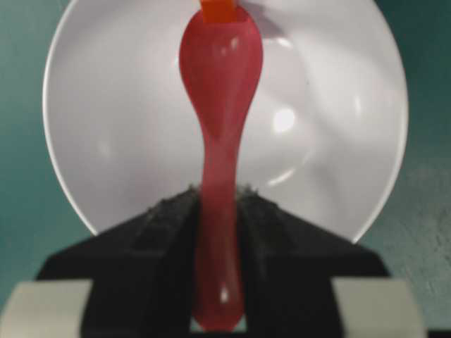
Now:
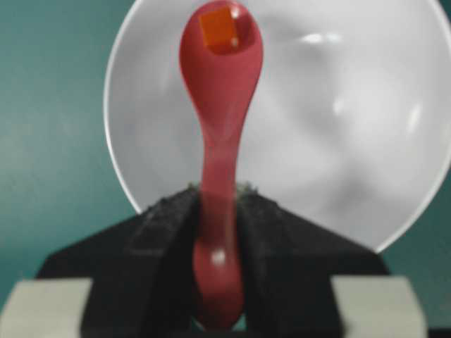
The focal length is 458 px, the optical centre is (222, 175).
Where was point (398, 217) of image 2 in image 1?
[358, 229]
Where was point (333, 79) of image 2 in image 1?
[304, 58]
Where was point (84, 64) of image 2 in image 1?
[33, 28]
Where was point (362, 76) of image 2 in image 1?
[334, 62]
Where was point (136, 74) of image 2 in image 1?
[89, 70]
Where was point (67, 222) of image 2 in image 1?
[45, 189]
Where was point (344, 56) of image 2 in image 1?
[316, 37]
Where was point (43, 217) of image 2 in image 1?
[21, 184]
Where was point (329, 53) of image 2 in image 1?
[300, 30]
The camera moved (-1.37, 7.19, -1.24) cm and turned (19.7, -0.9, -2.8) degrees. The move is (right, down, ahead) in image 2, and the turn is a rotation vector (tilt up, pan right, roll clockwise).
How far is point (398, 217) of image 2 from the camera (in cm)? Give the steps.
Match in image 1: (358, 229)
Lens distortion: small
Without the rotation = (358, 229) rotated by (-19.7, 0.9, 2.8) degrees = (374, 411)
Shift in y = 411 - 217 = 194 px
Pixels from centre = 411 - 175 = 236 px
Depth = (focal length × move down - pixels from centre × move ahead) / shift = (458 × 7.19 - 236 × (-1.24)) / 194 = (3293.02 - (-292.64)) / 194 = 3585.66 / 194 = 18.5 cm
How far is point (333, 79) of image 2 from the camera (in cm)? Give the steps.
Match in image 1: (304, 58)
Lens distortion: small
Without the rotation = (304, 58) rotated by (-19.7, 0.9, 2.8) degrees = (311, 222)
Shift in y = 222 - 79 = 143 px
Pixels from centre = 222 - 175 = 47 px
Depth = (focal length × move down - pixels from centre × move ahead) / shift = (458 × 7.19 - 47 × (-1.24)) / 143 = (3293.02 - (-58.28)) / 143 = 3351.3 / 143 = 23.4 cm
